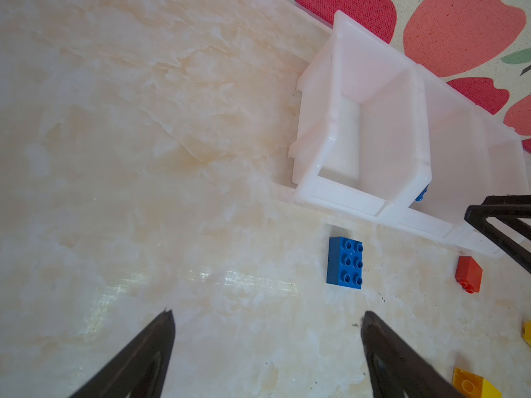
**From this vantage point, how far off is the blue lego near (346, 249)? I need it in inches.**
9.5 inches

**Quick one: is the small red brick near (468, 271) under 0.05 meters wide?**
Yes

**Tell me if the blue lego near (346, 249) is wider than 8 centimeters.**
No

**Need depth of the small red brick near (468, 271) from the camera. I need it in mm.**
331 millimeters

